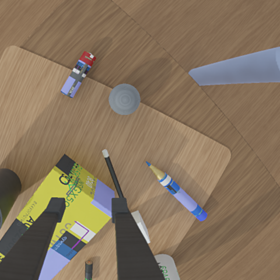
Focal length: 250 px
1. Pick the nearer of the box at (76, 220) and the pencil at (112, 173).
The box.
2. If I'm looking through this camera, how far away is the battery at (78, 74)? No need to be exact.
34 cm.
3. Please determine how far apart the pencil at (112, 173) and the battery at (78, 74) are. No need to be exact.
16 cm.
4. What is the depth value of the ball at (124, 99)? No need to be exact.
33 cm.
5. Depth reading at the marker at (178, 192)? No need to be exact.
40 cm.
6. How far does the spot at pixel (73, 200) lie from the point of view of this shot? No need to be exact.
31 cm.
